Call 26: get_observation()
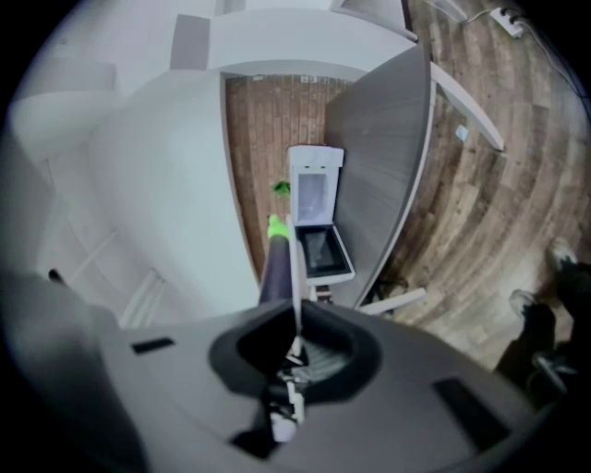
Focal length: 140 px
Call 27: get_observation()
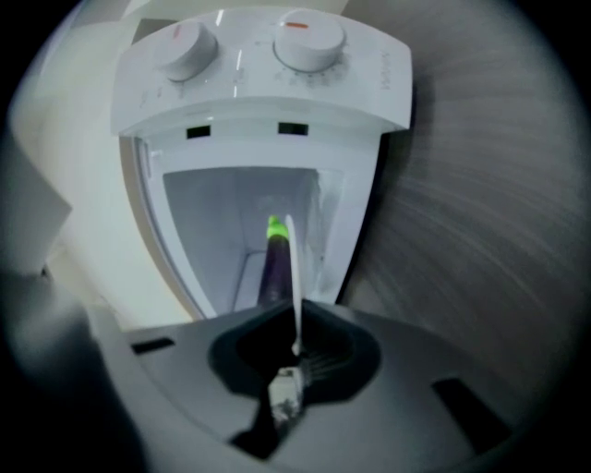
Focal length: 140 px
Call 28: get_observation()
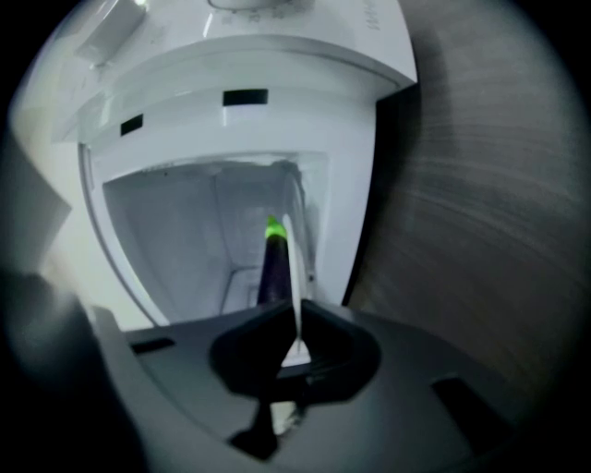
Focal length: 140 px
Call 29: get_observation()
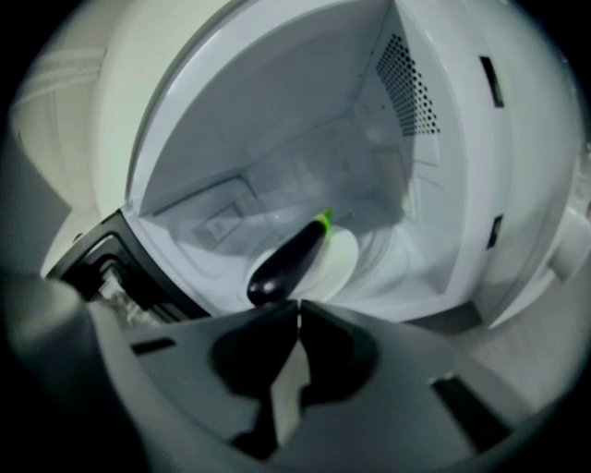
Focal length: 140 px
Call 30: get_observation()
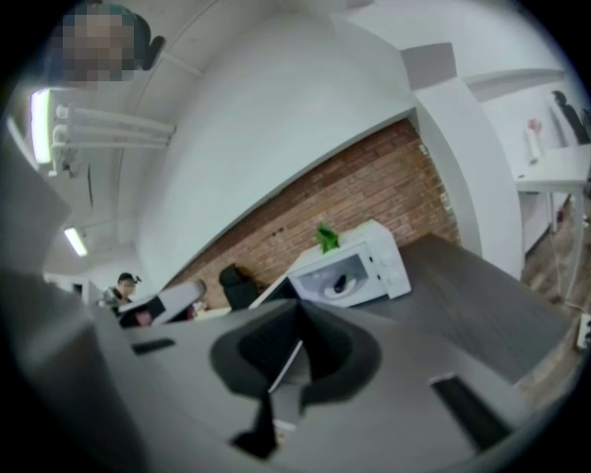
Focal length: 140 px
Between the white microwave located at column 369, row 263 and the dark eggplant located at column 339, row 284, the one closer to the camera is the white microwave.
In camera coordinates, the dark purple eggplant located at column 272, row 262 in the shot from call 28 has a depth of 13.0 cm.
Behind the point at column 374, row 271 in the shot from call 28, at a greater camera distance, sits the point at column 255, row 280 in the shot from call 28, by 25.6 cm.
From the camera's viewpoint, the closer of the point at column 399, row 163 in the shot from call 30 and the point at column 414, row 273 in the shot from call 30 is the point at column 414, row 273 in the shot from call 30.
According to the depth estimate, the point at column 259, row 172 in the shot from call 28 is 27.9 cm from the camera.
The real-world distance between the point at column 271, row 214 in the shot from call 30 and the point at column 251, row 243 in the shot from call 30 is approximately 29.0 cm.
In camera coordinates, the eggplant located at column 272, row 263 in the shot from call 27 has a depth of 12.8 cm.
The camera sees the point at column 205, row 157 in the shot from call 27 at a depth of 9.6 cm.
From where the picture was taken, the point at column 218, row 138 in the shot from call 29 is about 14.8 cm away.
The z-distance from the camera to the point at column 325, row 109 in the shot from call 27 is 7.0 cm.
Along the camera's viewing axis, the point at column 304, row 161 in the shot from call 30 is 66.3 cm out.
